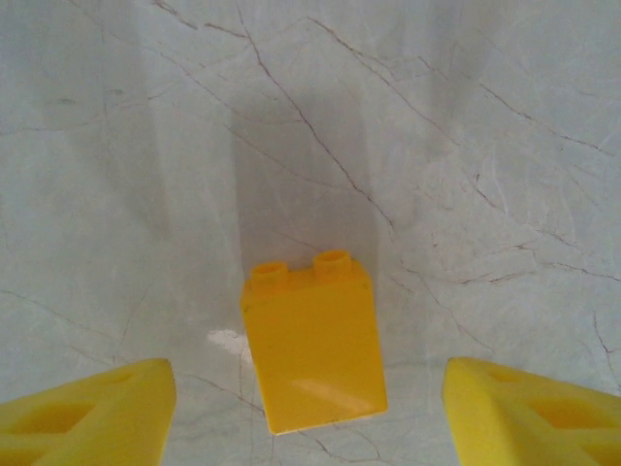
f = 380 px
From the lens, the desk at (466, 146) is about 3.9 in away.
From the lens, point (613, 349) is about 4.7 in away.
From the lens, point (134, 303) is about 4.0 in away.
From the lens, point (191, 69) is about 3.5 in away.
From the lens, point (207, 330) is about 4.2 in away.
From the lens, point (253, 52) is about 3.5 in away.
